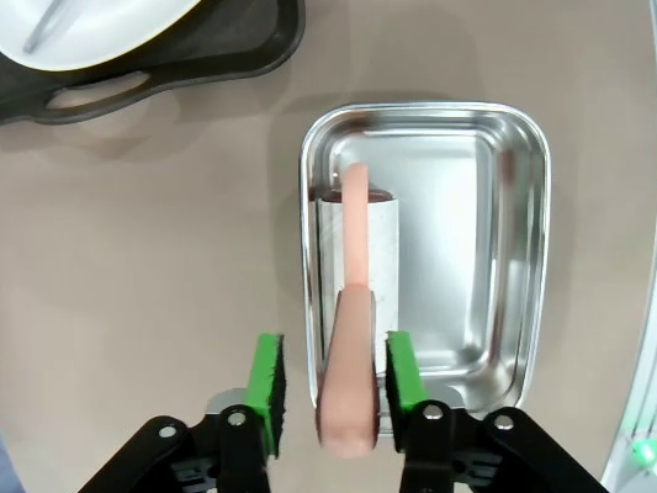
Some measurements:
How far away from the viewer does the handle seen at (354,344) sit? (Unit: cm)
Approx. 14.3 cm.
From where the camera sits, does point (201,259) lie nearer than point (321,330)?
No.
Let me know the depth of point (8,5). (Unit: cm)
Approx. 23.4 cm.
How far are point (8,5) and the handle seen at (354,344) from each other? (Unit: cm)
Approx. 33.6 cm.
